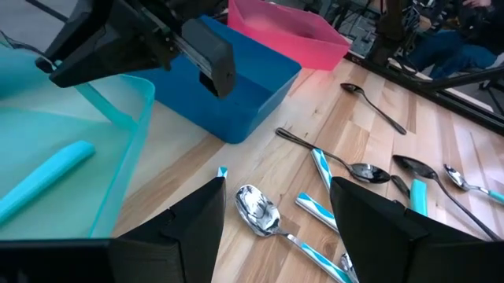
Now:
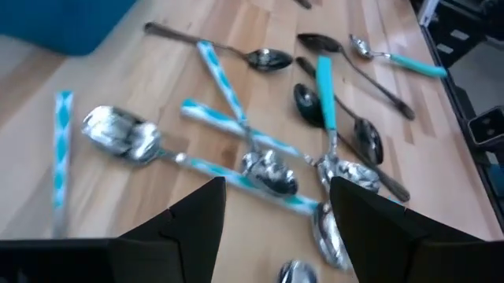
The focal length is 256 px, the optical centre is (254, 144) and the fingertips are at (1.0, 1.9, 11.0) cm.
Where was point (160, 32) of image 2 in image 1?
[285, 136]
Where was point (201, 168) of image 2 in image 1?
[307, 253]
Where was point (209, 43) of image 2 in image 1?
[321, 151]
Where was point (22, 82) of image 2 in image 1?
[199, 155]
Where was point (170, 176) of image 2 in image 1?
[282, 252]
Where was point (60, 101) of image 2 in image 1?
[220, 174]
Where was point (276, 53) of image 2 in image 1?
[375, 170]
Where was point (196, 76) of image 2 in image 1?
[309, 175]
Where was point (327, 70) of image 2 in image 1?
[421, 193]
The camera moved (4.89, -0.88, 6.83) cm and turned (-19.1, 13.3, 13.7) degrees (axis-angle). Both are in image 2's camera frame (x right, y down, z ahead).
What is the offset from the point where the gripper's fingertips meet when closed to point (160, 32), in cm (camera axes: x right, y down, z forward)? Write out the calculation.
Match in image 1: (285, 136)
Lens distortion: small
Without the rotation = (285, 136) rotated by (19.1, -13.3, -13.7) degrees = (212, 46)
Parallax in x = 212 − 160 = 52 px
Pixels from centre = 212 − 254 = -42 px
Depth = (focal length × move right − pixels from centre × move ahead) / parallax = (256 × 4.89 − (-42) × 6.83) / 52 = (1251.84 − (-286.86)) / 52 = 1538.7 / 52 = 29.6 cm
Right of the camera = (x − centre x) × depth / focal length = (160 − 254) × 29.6 / 256 = -10.9 cm
Down from the camera = (y − centre y) × depth / focal length = (32 − 144) × 29.6 / 256 = -13.0 cm
Offset = (right, down, depth) − fingertips = (-10.9, -13.0, 29.6) − (1.0, 1.9, 11.0) = (-11.9, -14.9, 18.6) cm
Between the fingers? no
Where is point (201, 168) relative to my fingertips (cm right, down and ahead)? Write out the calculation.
Match in image 1: (307, 253)
Lens distortion: small
Without the rotation = (307, 253) rotated by (19.1, -13.3, -13.7) degrees = (257, 154)
Parallax in x = 257 − 201 = 56 px
Pixels from centre = 257 − 254 = 3 px
Depth = (focal length × move right − pixels from centre × move ahead) / parallax = (256 × 4.89 − 3 × 6.83) / 56 = (1251.84 − 20.49) / 56 = 1231.35 / 56 = 22.0 cm
Right of the camera = (x − centre x) × depth / focal length = (201 − 254) × 22.0 / 256 = -4.6 cm
Down from the camera = (y − centre y) × depth / focal length = (168 − 144) × 22.0 / 256 = 2.1 cm
Offset = (right, down, depth) − fingertips = (-4.6, 2.1, 22.0) − (1.0, 1.9, 11.0) = (-5.6, 0.2, 11.0) cm
Between the fingers? no
